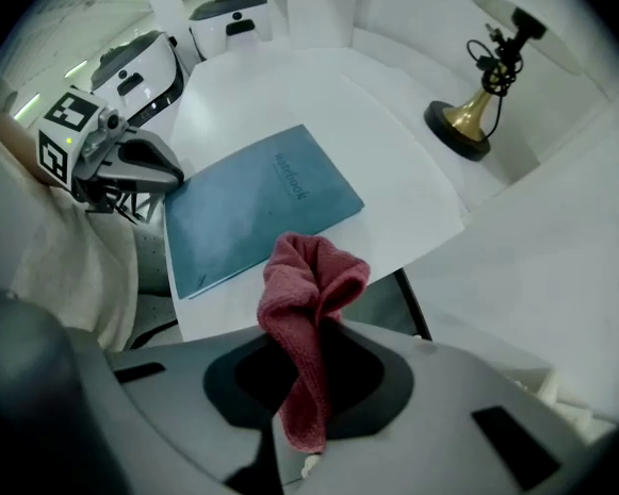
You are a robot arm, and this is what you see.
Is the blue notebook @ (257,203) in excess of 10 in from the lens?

No

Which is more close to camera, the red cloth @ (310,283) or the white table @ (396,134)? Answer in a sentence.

I'd say the red cloth.

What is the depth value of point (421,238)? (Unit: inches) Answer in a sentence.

The depth is 6.5 in.

